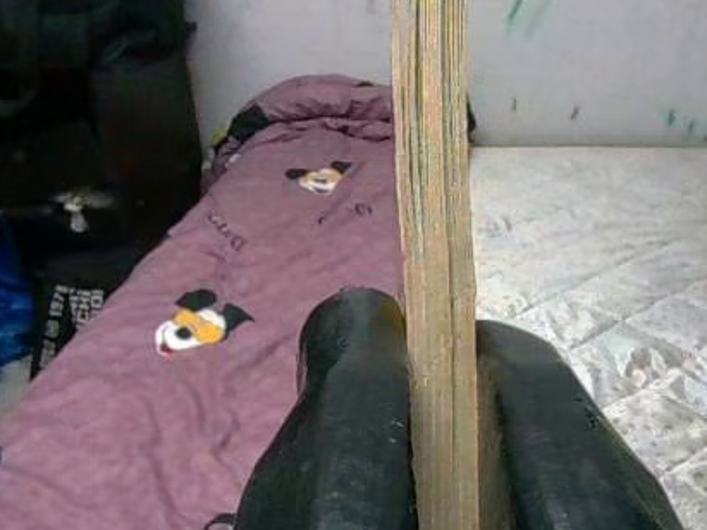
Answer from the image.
Prompt: Can you tell if the point at <162, 271> is more than 200 centimeters away from the camera? (yes/no)
Response: No

Prompt: Does the point at <473, 508> appear closer to the camera than the point at <67, 49> in this picture? (yes/no)
Response: Yes

Prompt: What's the camera depth reading for the point at <664, 522> (centimetres)?
Response: Approximately 6.0 centimeters

